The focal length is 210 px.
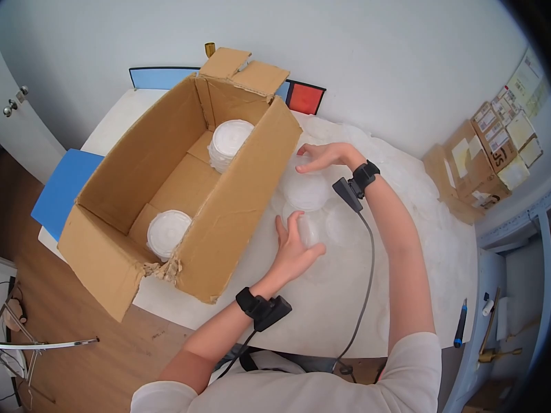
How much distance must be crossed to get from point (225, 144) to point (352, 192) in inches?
9.94

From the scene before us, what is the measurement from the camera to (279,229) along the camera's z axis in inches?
15.16

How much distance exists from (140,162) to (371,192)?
16.06 inches

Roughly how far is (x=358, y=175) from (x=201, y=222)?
0.27m

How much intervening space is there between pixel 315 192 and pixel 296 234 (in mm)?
112

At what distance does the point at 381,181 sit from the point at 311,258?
0.17 metres

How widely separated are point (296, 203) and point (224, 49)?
347mm

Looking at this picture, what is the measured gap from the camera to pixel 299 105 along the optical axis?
0.57 meters

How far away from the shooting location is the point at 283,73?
337 mm

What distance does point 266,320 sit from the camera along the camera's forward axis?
31.8 centimetres

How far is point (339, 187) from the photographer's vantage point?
1.267 ft

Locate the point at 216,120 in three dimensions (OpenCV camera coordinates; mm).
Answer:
(-133, -199, 447)

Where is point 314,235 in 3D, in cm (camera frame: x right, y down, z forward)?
(6.3, 4.5, 33.0)

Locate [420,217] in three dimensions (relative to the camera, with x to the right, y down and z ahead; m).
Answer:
(0.377, 0.028, 0.452)

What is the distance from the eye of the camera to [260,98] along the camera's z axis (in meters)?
0.34

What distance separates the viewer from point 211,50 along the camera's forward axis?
372 mm

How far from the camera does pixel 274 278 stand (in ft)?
0.98

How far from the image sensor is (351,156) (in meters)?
0.35
